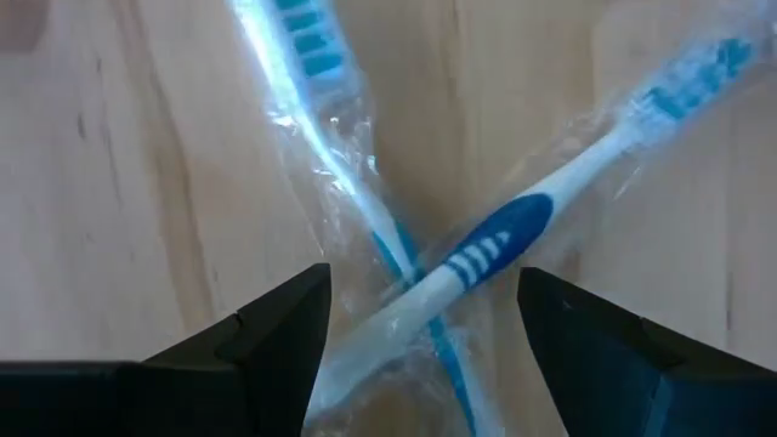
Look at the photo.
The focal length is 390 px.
Question: Required end-effector translation to the toothbrush seen at [695, 78]? Round it.
Answer: Right 0.08m; up 0.06m; forward 0.03m.

